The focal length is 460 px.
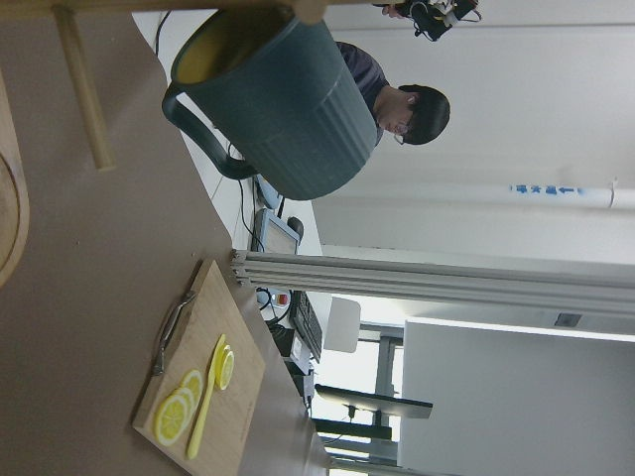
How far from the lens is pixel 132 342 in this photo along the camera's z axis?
19.96 inches

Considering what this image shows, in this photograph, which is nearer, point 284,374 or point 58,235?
point 58,235

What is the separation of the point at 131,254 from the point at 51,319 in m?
0.119

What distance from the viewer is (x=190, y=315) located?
0.599 meters

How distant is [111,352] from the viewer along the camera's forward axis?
47.4cm

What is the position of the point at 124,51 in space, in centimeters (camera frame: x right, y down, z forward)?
(-19.4, -19.1, 46.3)

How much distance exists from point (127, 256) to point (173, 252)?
0.296ft

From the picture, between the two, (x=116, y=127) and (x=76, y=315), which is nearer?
(x=76, y=315)

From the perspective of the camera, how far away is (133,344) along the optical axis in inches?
20.05

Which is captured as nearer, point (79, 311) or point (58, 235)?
point (58, 235)

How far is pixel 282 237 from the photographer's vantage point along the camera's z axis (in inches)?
49.71

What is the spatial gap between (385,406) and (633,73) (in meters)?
2.137

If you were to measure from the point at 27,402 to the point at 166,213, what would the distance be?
252mm

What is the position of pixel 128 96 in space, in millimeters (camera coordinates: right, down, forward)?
(-195, -149, 475)

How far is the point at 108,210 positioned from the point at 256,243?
64.9 centimetres

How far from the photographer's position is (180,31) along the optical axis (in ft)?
2.457

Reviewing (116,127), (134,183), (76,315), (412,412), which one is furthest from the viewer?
(412,412)

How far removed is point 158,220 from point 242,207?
0.507 metres

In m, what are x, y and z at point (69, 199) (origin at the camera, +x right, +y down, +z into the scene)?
(-0.219, -0.036, 0.406)

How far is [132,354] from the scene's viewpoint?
508 mm

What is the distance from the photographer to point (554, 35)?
2.250 m

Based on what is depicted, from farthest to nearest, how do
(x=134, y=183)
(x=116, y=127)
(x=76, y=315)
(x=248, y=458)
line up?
(x=248, y=458) > (x=134, y=183) > (x=116, y=127) > (x=76, y=315)

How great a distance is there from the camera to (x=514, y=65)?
7.807ft
